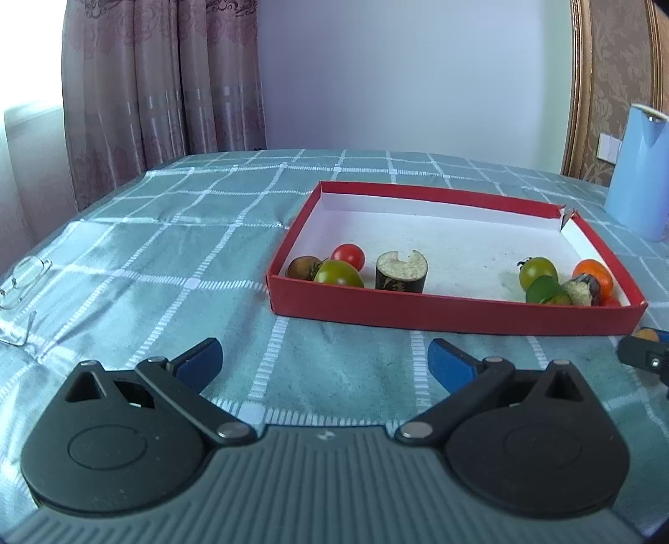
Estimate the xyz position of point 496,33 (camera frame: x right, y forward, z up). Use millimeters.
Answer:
(590, 726, 800)

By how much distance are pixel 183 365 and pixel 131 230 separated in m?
0.312

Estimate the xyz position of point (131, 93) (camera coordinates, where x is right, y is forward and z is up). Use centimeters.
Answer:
(-55.2, 65.8, 48.8)

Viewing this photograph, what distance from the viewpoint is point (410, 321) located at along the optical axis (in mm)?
193

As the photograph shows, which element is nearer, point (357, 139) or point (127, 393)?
point (127, 393)

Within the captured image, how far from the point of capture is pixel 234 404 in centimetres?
15.1

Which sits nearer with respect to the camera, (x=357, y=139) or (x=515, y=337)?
(x=515, y=337)

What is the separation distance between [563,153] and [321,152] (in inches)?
35.57

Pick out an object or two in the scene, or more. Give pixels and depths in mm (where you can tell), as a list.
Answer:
- brown fruit (303, 268): 221 mm
- red tomato (348, 255)
- red tray (456, 314): 181 mm

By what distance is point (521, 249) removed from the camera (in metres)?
0.282

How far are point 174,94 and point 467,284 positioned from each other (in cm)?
98.5

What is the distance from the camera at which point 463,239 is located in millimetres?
295

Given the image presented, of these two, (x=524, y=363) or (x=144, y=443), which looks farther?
(x=524, y=363)

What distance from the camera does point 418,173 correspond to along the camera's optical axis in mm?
483

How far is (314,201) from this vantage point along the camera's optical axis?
32.3cm

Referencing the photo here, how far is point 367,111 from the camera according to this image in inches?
42.37

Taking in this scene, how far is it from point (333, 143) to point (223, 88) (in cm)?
50.3

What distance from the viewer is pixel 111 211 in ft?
1.302
